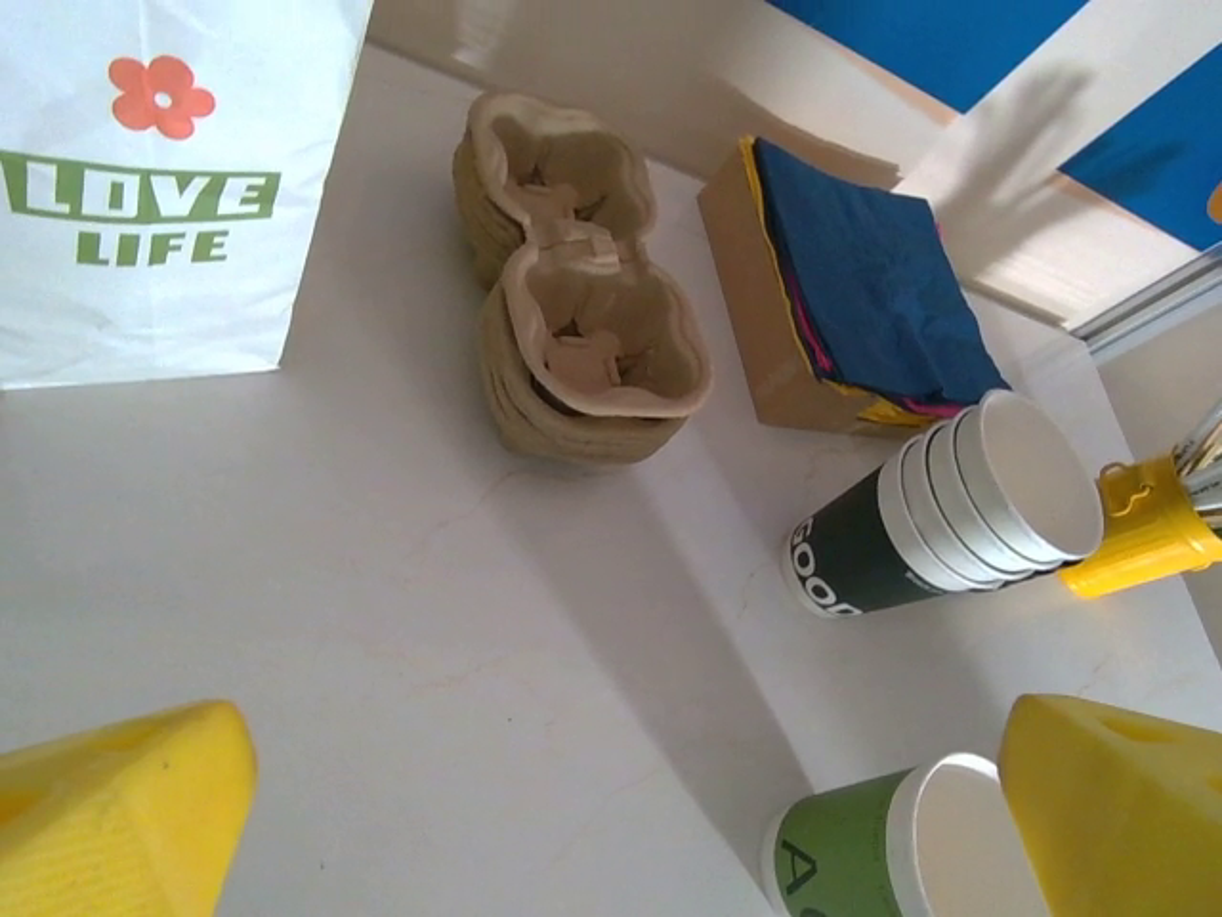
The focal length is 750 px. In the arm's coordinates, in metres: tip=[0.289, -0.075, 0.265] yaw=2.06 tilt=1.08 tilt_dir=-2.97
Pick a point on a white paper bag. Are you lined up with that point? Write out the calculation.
White paper bag: pixel (163, 193)
Spot straight below the gripper: (293, 851)
Error right in the image ≈ -0.095 m
Error up in the image ≈ 0.174 m
Image right, in the arm's axes = (cos(yaw), sin(yaw)) = (cos(2.06), sin(2.06)) = (-0.470, 0.883)
Image up, in the arm's axes = (-sin(yaw), cos(yaw)) = (-0.883, -0.470)
Move = error right * image right + error up * image up = -0.095 * (-0.470, 0.883) + 0.174 * (-0.883, -0.470) = (-0.109, -0.166) m
New position = tip + move = (0.289, -0.075) + (-0.109, -0.166) = (0.180, -0.241) m
Length of the move = sqrt((-0.109)^2 + (-0.166)^2) = 0.199 m
Lined up (within 0.02 m)? 0.199 >= 0.02, so no
